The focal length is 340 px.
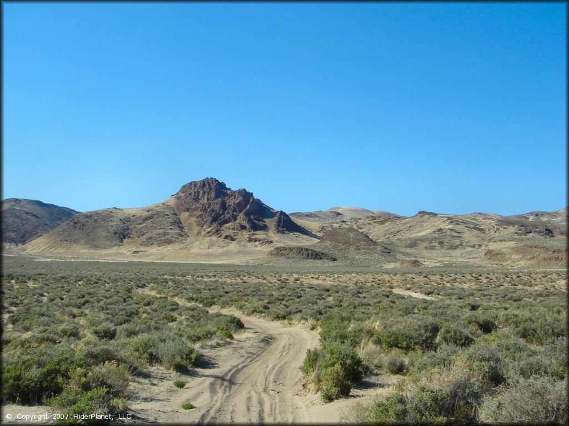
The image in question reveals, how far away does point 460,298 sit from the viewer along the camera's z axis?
26.0 metres

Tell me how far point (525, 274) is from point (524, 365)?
49.4m

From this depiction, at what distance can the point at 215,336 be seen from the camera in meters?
13.3

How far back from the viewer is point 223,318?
16.1 meters

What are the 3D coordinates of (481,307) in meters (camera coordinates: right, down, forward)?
(10.94, 5.26, 18.88)

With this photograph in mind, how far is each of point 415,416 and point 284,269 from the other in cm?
5721

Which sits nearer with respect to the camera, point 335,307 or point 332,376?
point 332,376

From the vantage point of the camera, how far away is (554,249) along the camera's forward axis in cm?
6588

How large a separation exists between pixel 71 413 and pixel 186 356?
14.3 feet

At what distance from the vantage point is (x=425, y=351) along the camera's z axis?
10.2m

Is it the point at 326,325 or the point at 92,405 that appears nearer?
the point at 92,405

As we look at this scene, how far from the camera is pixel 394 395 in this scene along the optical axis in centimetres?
577

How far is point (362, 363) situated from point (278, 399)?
250cm

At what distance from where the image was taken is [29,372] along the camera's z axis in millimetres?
6898

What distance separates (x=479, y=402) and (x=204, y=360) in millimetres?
7856

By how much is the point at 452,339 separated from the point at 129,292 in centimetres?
2472

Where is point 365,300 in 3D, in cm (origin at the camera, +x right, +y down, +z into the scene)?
(541, 585, 2272)

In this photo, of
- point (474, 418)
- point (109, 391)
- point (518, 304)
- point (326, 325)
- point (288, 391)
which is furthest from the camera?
point (518, 304)

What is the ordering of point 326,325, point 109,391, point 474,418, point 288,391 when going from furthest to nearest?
point 326,325 → point 288,391 → point 109,391 → point 474,418

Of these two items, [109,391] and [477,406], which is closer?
[477,406]

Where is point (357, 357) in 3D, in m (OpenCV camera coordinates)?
(1.80, 3.60, 8.45)

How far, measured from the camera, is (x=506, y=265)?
68.3 meters

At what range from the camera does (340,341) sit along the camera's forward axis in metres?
10.7
